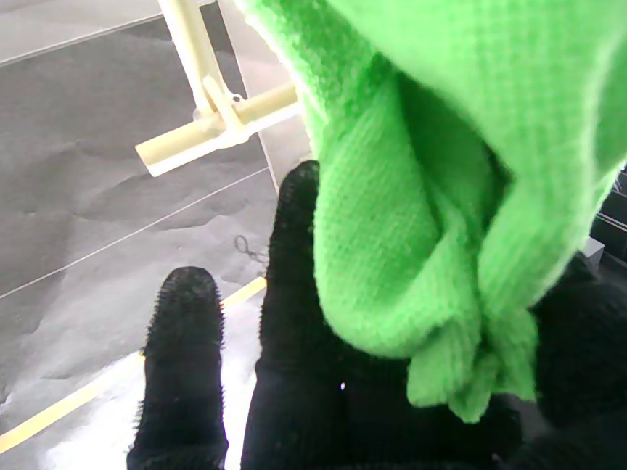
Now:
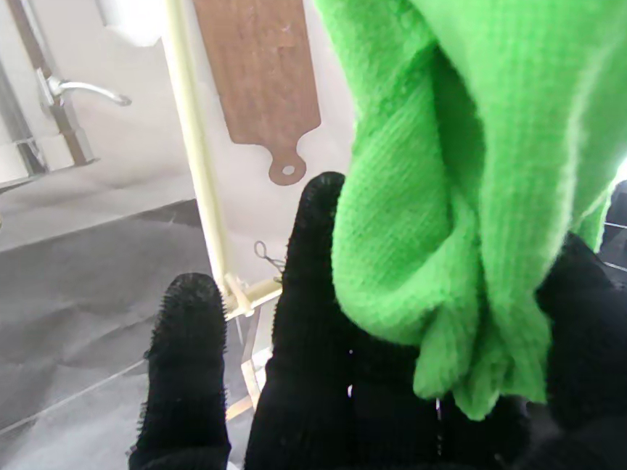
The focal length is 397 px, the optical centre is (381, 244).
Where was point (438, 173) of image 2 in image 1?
moved
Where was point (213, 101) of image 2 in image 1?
out of view
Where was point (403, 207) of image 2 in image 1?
moved
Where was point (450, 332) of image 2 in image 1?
moved
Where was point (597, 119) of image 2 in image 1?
moved
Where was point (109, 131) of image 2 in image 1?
out of view
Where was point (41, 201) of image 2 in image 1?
out of view
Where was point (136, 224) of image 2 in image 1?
[127, 42]
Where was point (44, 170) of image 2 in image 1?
out of view
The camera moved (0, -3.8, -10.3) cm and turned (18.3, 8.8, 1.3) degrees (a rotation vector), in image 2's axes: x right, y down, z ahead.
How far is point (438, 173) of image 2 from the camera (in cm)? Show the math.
Match in image 1: it moved, so can't triangulate
Depth by eye ≈ 7.1 cm
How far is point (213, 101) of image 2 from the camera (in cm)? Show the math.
Match in image 1: out of view, so can't triangulate
Depth by eye ≈ 48.7 cm
